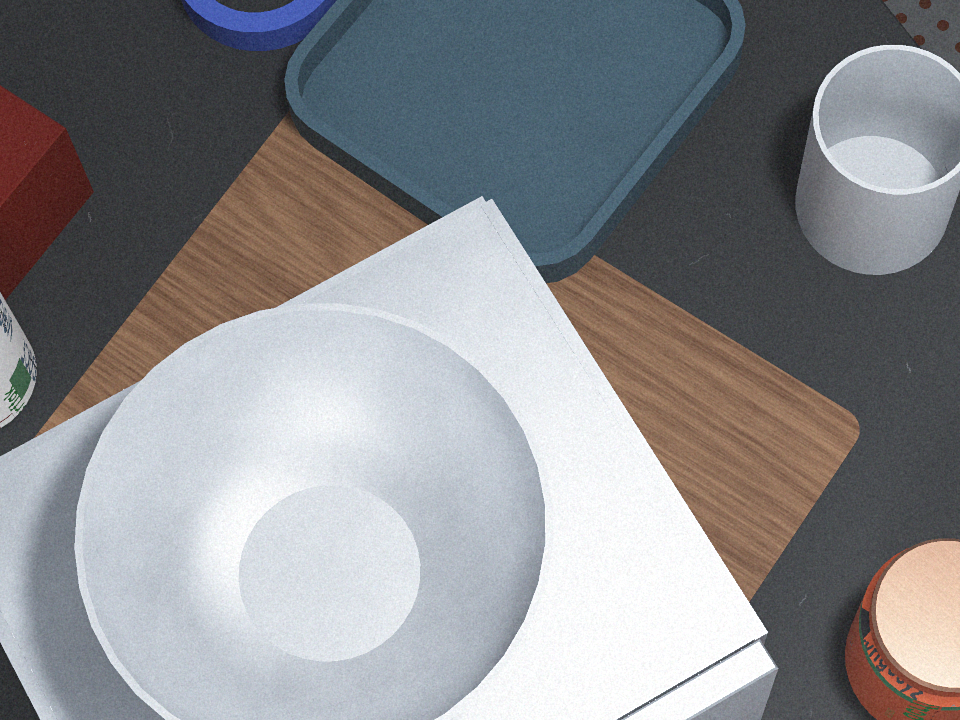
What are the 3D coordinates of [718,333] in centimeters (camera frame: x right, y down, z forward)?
(13.6, -1.5, 141.2)

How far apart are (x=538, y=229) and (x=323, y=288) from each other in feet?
1.27

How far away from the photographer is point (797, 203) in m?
1.43

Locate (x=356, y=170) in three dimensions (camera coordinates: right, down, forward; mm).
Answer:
(-72, -111, 1444)

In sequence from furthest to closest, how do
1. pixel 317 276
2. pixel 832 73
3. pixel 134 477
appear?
pixel 317 276 > pixel 832 73 > pixel 134 477

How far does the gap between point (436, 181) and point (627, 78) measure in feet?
0.43

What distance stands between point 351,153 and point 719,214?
216 mm

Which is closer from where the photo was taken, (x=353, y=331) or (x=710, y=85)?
(x=353, y=331)

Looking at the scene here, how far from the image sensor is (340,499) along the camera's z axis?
1.02 m

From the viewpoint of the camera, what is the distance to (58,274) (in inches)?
56.67

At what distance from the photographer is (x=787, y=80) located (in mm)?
1467

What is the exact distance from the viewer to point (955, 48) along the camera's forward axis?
2492 mm

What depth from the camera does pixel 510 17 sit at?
1.48 metres

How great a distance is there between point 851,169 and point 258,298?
13.89 inches

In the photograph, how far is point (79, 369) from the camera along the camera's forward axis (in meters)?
1.42

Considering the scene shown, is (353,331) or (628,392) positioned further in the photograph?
(628,392)

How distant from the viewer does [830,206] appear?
1365mm
